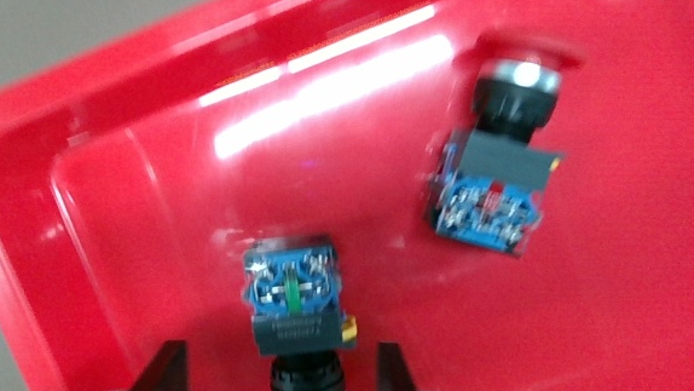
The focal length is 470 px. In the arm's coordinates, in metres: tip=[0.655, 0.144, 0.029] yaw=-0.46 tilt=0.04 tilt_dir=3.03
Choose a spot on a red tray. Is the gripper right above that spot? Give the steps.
Red tray: pixel (111, 183)
Going straight down, the gripper lands at: (283, 355)
Offset right in the image ≈ -0.074 m
Offset up in the image ≈ 0.061 m
Image right, in the arm's axes = (cos(yaw), sin(yaw)) = (cos(-0.46), sin(-0.46)) = (0.896, -0.444)
Image up, in the arm's axes = (-sin(yaw), cos(yaw)) = (0.444, 0.896)
Move = offset right * image right + offset up * image up = -0.074 * (0.896, -0.444) + 0.061 * (0.444, 0.896) = (-0.039, 0.088) m
New position = tip + move = (0.655, 0.144) + (-0.039, 0.088) = (0.616, 0.232) m
Length of the move = sqrt((-0.039)^2 + 0.088^2) = 0.096 m
Lined up (within 0.02 m)? 0.096 >= 0.02, so no
